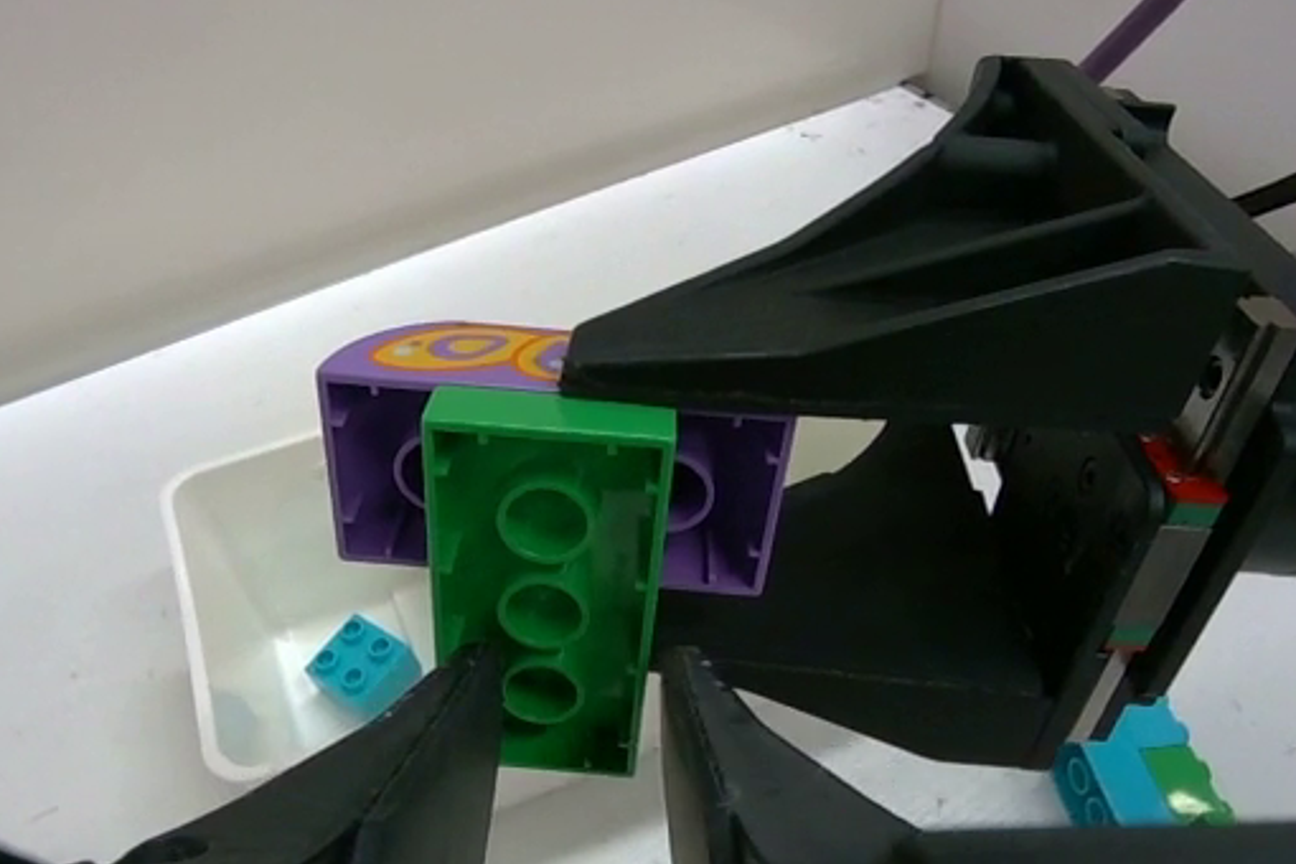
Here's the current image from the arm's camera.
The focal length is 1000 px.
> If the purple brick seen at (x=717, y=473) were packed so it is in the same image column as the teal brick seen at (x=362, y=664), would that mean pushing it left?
yes
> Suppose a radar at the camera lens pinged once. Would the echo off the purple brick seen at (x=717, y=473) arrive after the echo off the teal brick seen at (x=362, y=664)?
no
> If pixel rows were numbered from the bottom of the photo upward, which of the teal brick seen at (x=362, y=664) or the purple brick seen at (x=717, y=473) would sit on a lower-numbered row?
the teal brick
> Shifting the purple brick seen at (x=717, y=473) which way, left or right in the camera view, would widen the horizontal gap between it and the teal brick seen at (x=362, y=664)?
right
